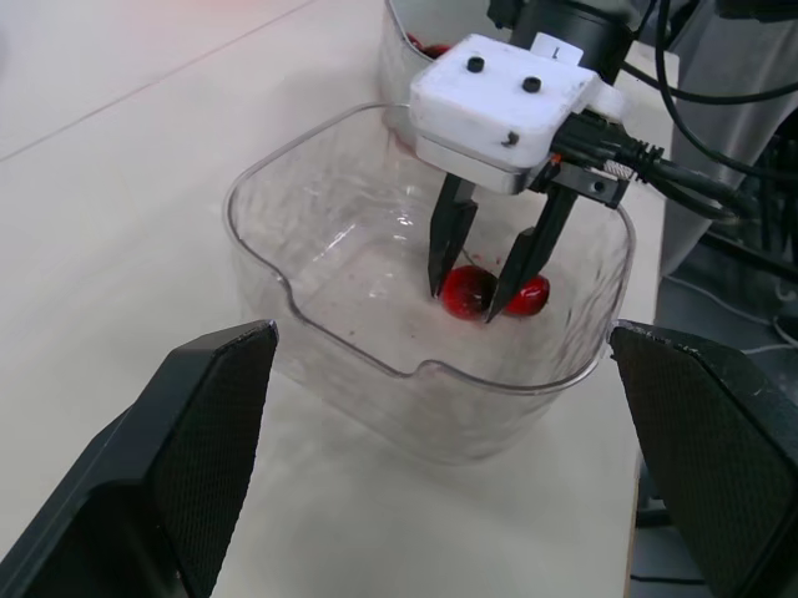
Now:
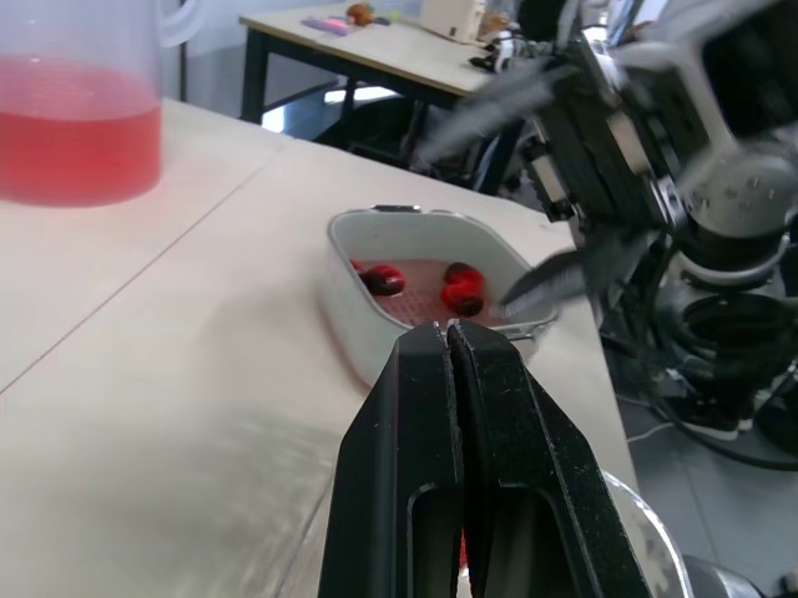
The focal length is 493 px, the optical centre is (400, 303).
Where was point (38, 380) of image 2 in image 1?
[136, 109]
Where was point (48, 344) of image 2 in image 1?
[146, 88]
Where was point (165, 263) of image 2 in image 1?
[250, 47]
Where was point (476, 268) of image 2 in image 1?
hidden
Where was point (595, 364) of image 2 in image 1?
hidden
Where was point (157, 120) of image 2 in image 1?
out of view
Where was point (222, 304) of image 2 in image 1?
[292, 80]
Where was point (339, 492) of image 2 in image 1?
on the gripper
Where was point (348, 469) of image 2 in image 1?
on the gripper
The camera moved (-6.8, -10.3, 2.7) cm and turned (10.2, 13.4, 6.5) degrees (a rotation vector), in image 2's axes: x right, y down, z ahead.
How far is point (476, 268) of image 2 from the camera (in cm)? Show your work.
In image 1: hidden, so can't triangulate
Depth by eye ≈ 44.0 cm
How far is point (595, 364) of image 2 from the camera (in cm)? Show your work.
In image 1: hidden, so can't triangulate
Depth by eye ≈ 45.9 cm
